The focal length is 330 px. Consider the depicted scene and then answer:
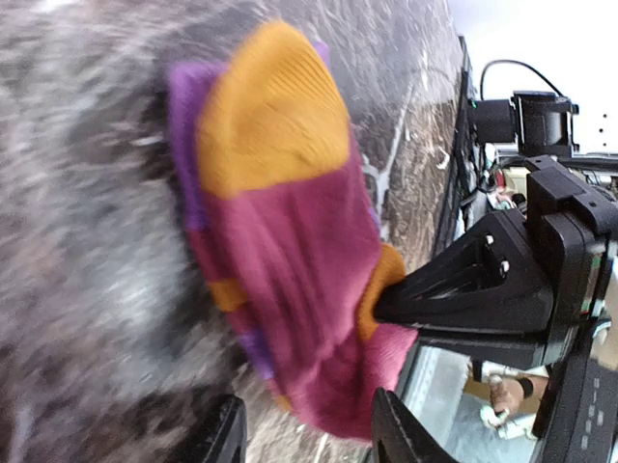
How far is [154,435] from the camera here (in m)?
0.072

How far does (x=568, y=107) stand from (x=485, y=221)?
0.284 meters

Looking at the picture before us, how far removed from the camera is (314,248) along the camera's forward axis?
106 millimetres

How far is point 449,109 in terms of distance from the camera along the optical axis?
32.5 cm

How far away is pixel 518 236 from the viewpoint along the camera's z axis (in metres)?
0.125

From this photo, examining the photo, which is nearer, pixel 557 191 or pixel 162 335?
pixel 162 335

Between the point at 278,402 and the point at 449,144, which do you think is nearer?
the point at 278,402

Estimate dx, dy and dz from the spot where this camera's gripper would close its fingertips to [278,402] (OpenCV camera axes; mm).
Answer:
(-11, 12, 22)

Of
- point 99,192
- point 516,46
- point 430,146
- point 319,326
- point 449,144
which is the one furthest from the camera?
point 516,46

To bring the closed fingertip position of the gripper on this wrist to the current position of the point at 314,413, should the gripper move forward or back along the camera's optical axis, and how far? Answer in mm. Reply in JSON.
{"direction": "forward", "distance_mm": 18}

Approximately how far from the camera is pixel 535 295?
98mm

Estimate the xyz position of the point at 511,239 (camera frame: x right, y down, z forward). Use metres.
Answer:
(0.091, 0.003, 0.124)

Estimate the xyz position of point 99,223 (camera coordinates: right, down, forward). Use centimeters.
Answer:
(-4.3, -0.2, 6.2)

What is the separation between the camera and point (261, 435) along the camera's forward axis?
0.107 m

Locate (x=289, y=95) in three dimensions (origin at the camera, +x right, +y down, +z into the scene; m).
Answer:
(-0.004, -0.043, 0.097)

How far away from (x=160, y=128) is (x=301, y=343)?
0.075 meters

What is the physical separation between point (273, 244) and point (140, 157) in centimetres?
4.4

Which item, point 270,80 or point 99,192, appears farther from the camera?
point 270,80

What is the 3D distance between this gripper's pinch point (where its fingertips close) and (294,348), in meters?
0.019

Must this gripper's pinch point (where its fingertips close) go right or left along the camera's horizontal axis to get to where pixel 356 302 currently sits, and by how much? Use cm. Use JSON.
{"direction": "right", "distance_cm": 2.0}

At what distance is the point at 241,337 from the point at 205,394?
0.021 metres

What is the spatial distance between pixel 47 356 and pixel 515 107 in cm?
46.8

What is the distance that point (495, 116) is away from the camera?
0.350 meters

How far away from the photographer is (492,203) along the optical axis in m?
0.631

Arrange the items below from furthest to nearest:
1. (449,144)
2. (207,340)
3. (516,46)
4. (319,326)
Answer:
(516,46), (449,144), (319,326), (207,340)

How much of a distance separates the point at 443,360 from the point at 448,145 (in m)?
0.246

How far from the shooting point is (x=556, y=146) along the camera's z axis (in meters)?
0.302
